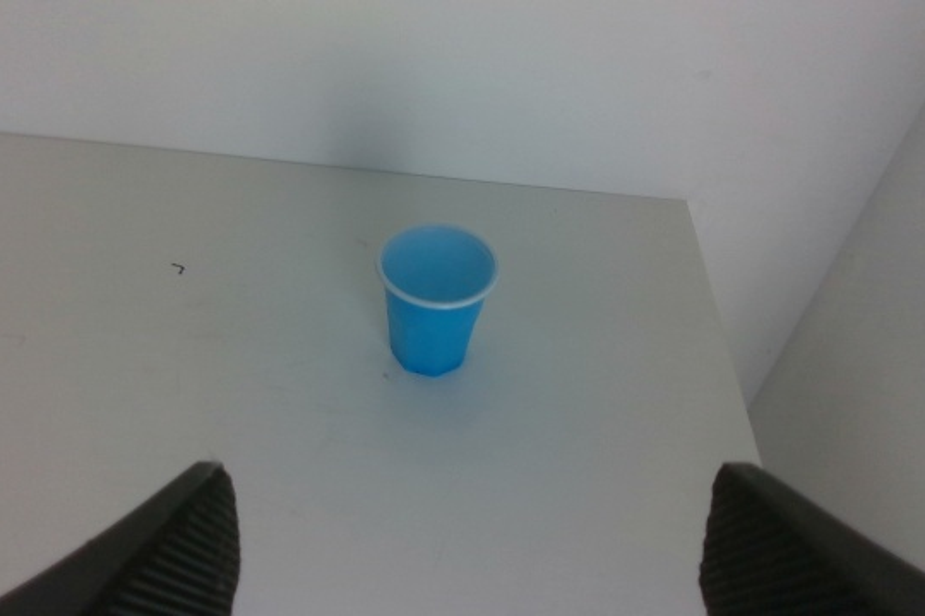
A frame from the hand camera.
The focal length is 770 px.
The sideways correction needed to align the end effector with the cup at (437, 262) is 5mm left.
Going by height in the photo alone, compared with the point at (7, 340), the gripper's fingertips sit lower.
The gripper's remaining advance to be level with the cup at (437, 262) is 347mm.
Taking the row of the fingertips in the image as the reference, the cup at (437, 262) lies above it.
